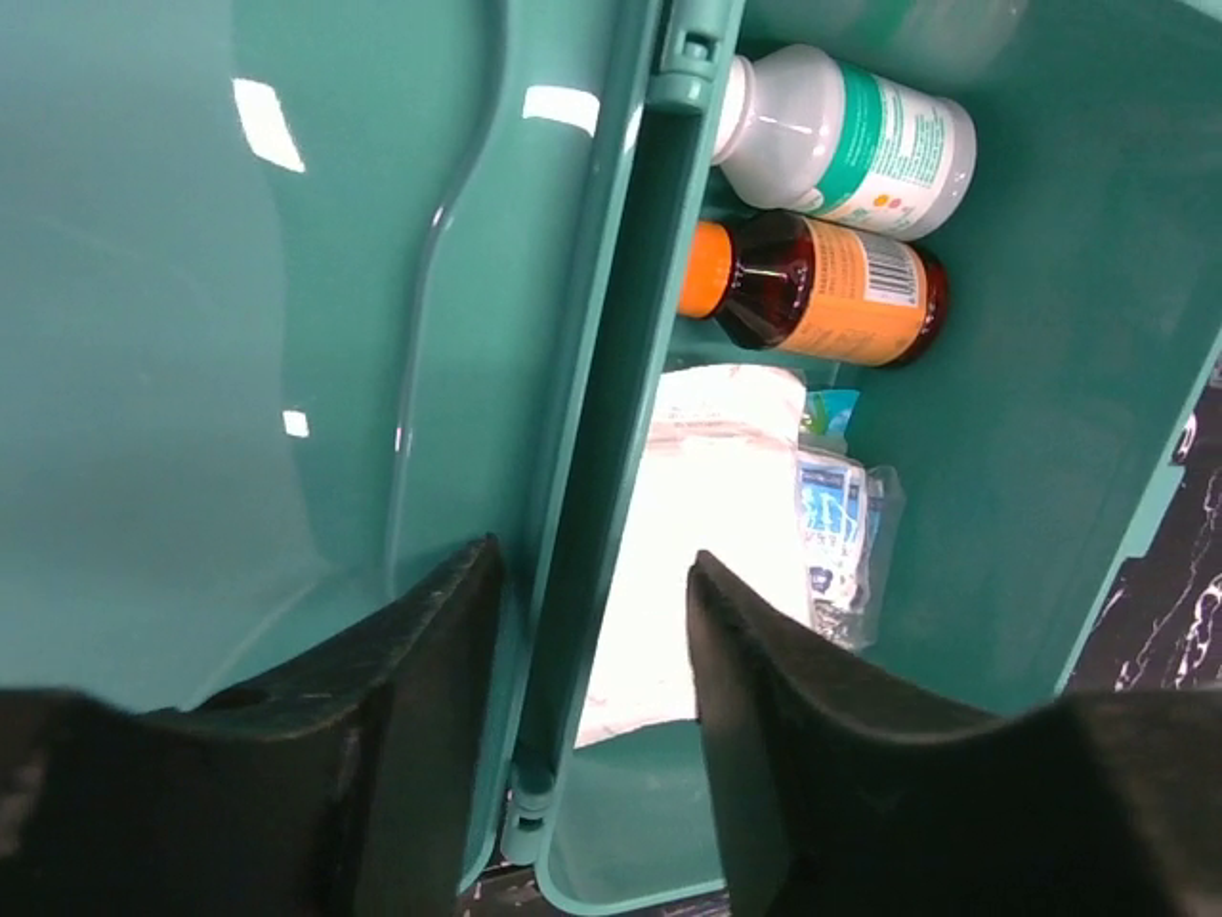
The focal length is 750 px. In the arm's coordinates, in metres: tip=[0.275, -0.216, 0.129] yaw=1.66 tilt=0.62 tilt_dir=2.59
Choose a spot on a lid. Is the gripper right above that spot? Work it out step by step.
Lid: pixel (711, 262)
Going straight down, the gripper lands at: (588, 558)
Offset right in the picture ≈ 0.069 m
Offset up in the picture ≈ 0.046 m
Picture right, in the arm's axes = (cos(yaw), sin(yaw)) = (cos(1.66), sin(1.66)) = (-0.089, 0.996)
Picture up, in the arm's axes = (-sin(yaw), cos(yaw)) = (-0.996, -0.089)
Move = offset right × picture right + offset up × picture up = 0.069 × (-0.089, 0.996) + 0.046 × (-0.996, -0.089) = (-0.052, 0.065) m
Goal = tip + move = (0.275, -0.216) + (-0.052, 0.065) = (0.223, -0.151) m
Distance to move = √((-0.052)² + 0.065²) = 0.083 m
Lined up (within 0.02 m)? 0.083 ≥ 0.02, so no
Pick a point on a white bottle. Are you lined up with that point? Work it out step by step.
White bottle: pixel (821, 138)
Going straight down, the gripper lands at: (588, 558)
Offset right in the picture ≈ 0.096 m
Offset up in the picture ≈ 0.080 m
Picture right, in the arm's axes = (cos(yaw), sin(yaw)) = (cos(1.66), sin(1.66)) = (-0.089, 0.996)
Picture up, in the arm's axes = (-sin(yaw), cos(yaw)) = (-0.996, -0.089)
Move = offset right × picture right + offset up × picture up = 0.096 × (-0.089, 0.996) + 0.080 × (-0.996, -0.089) = (-0.088, 0.088) m
Goal = tip + move = (0.275, -0.216) + (-0.088, 0.088) = (0.187, -0.128) m
Distance to move = √((-0.088)² + 0.088²) = 0.124 m
Lined up (within 0.02 m)? 0.124 ≥ 0.02, so no
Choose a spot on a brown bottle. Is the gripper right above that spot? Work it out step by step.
Brown bottle: pixel (795, 285)
Going straight down, the gripper lands at: (588, 558)
Offset right in the picture ≈ 0.094 m
Offset up in the picture ≈ 0.039 m
Picture right, in the arm's axes = (cos(yaw), sin(yaw)) = (cos(1.66), sin(1.66)) = (-0.089, 0.996)
Picture up, in the arm's axes = (-sin(yaw), cos(yaw)) = (-0.996, -0.089)
Move = offset right × picture right + offset up × picture up = 0.094 × (-0.089, 0.996) + 0.039 × (-0.996, -0.089) = (-0.047, 0.090) m
Goal = tip + move = (0.275, -0.216) + (-0.047, 0.090) = (0.228, -0.126) m
Distance to move = √((-0.047)² + 0.090²) = 0.102 m
Lined up (within 0.02 m)? 0.102 ≥ 0.02, so no
